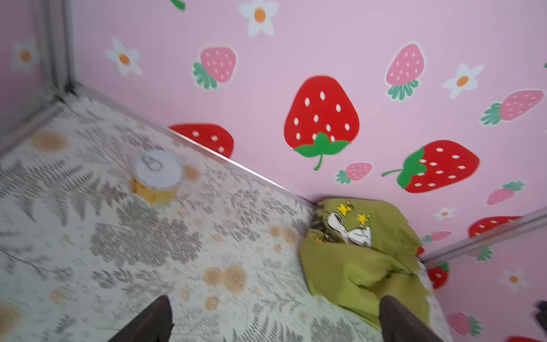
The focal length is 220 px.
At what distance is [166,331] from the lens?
82mm

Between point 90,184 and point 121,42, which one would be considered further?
point 121,42

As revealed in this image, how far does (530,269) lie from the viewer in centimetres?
59.7

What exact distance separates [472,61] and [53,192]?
70.7 centimetres

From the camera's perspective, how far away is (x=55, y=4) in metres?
0.359

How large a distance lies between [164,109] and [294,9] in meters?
0.324

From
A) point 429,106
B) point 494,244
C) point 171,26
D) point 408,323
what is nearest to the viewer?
point 408,323

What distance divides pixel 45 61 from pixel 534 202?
119.4 cm

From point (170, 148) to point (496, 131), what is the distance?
2.334ft

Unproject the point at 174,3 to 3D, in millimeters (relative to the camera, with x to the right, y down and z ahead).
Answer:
(-159, -251, 366)

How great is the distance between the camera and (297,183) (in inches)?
24.06

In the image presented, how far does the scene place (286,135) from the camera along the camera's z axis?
1.694 ft

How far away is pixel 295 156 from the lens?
0.553 meters

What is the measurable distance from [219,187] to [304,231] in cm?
23.6

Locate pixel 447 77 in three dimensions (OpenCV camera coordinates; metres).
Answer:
(0.329, -0.163, 0.411)

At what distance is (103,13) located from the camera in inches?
14.92

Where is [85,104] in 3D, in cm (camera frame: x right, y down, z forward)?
(-35.2, -11.6, 41.9)

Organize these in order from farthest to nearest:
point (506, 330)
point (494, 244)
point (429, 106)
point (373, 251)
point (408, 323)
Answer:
point (494, 244) → point (506, 330) → point (373, 251) → point (429, 106) → point (408, 323)

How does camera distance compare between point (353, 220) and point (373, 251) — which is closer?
point (373, 251)

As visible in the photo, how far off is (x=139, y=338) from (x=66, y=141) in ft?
1.414

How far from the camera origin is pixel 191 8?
0.370 metres

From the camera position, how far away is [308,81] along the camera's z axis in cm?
43.4
